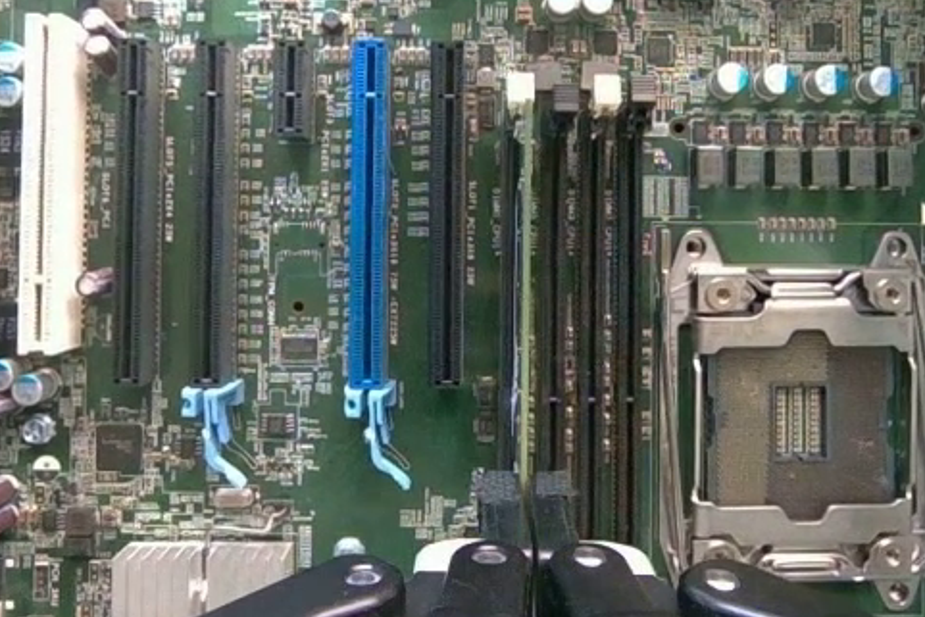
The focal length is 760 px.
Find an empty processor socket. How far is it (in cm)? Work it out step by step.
Position in the image: (806, 408)
Opposite edges: (658, 405), (914, 410)
Size in pixels = √((914 - 658)² + (410 - 405)²) = 256 px
Actual size ≈ 7.1 cm
Distance from the camera = focal length × actual size / size in pixels = 760 × 7.1 / 256 = 21.1 cm
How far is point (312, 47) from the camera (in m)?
0.21
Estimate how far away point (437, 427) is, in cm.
20.5
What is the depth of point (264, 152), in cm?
20.6
